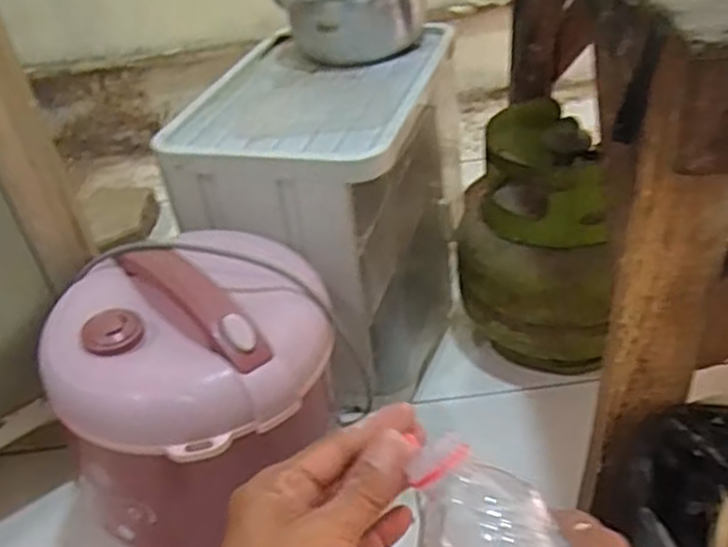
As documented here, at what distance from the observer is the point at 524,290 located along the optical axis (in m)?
0.836

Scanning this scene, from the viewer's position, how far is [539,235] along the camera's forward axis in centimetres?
82.0

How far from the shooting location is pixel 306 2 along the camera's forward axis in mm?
891

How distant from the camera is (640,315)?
474 mm

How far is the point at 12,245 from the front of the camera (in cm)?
70.3

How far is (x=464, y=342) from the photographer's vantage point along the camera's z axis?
99.8 centimetres

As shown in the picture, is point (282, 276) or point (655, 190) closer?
point (655, 190)

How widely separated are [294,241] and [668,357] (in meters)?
0.426

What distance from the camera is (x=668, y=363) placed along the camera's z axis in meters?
0.500

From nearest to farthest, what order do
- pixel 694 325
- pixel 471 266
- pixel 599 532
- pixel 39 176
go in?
pixel 599 532 < pixel 694 325 < pixel 39 176 < pixel 471 266

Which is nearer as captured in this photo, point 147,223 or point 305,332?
point 305,332

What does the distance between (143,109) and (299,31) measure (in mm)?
760

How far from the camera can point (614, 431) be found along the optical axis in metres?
0.534

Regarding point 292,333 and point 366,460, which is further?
point 292,333

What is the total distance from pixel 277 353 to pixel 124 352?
0.427ft

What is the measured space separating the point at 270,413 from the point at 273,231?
263mm

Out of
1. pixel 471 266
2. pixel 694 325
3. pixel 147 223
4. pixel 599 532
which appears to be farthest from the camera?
pixel 147 223

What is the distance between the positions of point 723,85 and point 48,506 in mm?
822

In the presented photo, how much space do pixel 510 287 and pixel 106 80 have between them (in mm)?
1084

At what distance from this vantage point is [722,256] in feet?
1.471

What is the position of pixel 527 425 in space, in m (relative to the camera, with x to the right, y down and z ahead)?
(0.195, 0.181, 0.865)

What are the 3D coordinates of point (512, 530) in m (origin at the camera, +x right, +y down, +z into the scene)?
(0.064, 0.111, 0.313)

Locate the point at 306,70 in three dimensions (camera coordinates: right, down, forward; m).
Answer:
(-0.075, -0.263, 0.932)
